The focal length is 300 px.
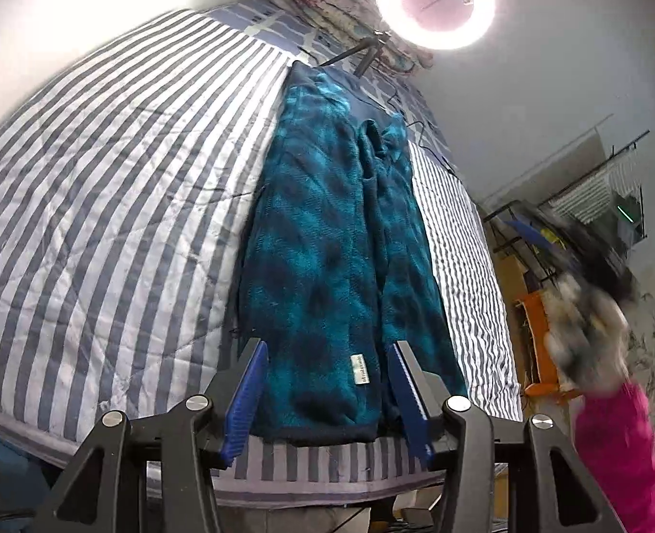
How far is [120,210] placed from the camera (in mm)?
213

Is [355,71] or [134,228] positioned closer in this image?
[134,228]

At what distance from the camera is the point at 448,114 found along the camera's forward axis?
5.890 feet

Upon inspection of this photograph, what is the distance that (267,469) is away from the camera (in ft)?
0.646

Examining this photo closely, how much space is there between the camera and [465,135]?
1926 millimetres

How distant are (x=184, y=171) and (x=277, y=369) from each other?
0.219 meters

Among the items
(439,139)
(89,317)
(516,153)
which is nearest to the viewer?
(89,317)

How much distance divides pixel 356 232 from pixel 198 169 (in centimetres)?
19.9

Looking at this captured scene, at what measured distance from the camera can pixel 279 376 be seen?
0.708 feet

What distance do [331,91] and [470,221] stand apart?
58.9cm

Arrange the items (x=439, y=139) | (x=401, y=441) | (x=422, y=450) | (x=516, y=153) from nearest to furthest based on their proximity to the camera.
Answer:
(x=422, y=450), (x=401, y=441), (x=439, y=139), (x=516, y=153)

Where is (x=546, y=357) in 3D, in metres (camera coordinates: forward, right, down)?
(1.525, 1.474, 0.600)

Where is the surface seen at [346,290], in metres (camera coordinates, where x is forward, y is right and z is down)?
(0.306, 0.020, 0.025)

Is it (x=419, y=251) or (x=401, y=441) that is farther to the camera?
(x=419, y=251)

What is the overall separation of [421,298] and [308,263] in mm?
166

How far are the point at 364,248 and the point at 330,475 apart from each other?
254mm

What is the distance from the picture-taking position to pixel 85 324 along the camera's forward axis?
0.533 ft

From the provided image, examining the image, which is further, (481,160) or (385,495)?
(481,160)

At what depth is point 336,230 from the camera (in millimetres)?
335

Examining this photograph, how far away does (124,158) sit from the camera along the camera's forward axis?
0.759 ft

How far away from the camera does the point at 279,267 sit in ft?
0.847

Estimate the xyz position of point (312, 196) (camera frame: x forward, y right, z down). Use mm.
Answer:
(332, -17, -81)

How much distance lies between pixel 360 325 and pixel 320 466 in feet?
0.475
